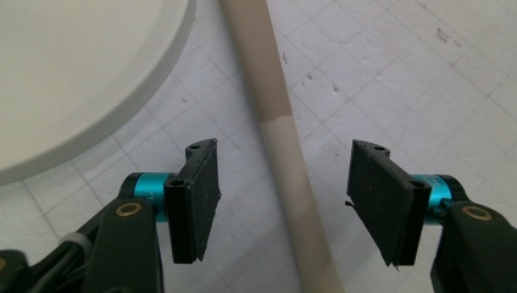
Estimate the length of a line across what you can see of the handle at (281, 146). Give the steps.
Actual size ≈ 1.6 cm
Edge pixels: (264, 151), (298, 142)
Apparent size = √((298 - 264)² + (151 - 142)²) = 35 px
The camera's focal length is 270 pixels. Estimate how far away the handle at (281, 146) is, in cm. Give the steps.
Distance from the camera = focal length · actual size / apparent size = 270 · 1.6 / 35 = 12.3 cm
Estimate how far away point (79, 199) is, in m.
0.112
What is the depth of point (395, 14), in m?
0.150
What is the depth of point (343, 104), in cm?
13.2
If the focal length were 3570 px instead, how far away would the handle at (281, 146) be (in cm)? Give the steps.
Distance from the camera = focal length · actual size / apparent size = 3570 · 1.6 / 35 = 163.2 cm
